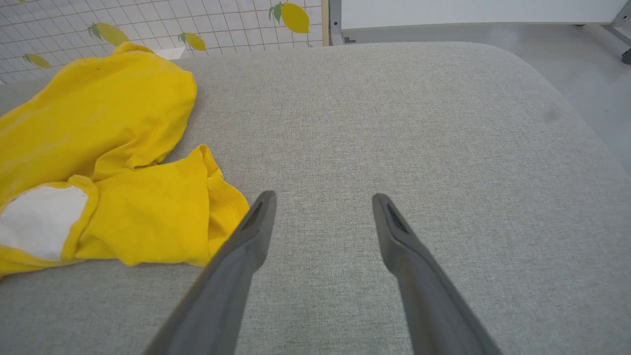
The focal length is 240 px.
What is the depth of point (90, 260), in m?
0.173
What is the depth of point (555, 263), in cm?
16.9
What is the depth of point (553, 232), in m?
0.182
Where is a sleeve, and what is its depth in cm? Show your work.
Position in the image: (162, 212)
Edge pixels: (77, 249), (239, 192)
Size in pixels = √((239 − 77)² + (249 − 192)²) = 172 px
True size ≈ 11.7 cm
Depth = focal length × true size / size in pixels = 240 × 11.7 / 172 = 16.3 cm
